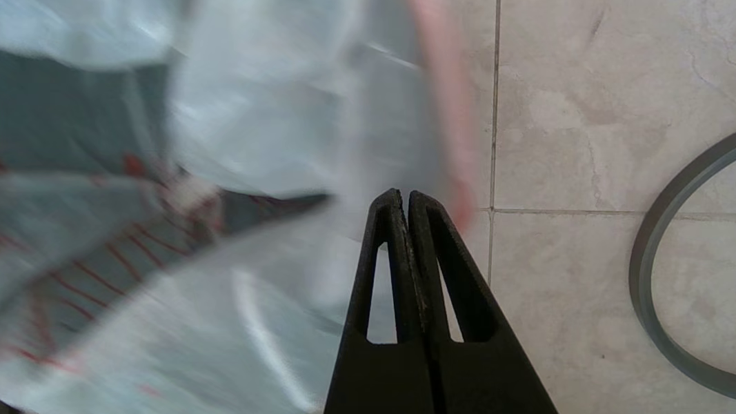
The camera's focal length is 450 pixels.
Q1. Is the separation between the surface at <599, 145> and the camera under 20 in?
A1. yes

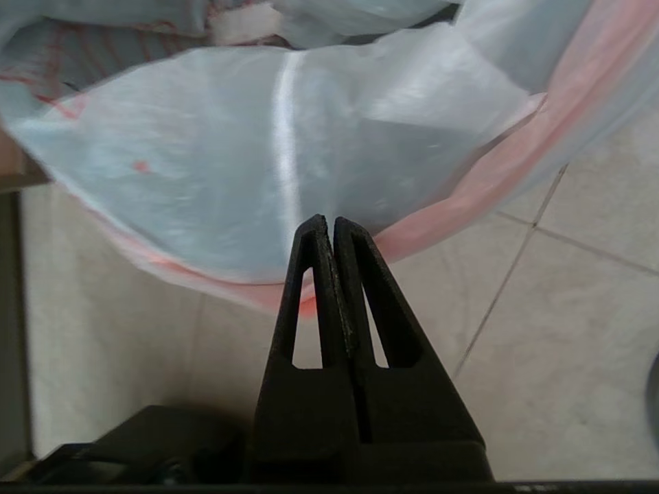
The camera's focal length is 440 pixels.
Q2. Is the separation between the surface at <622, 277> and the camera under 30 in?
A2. yes

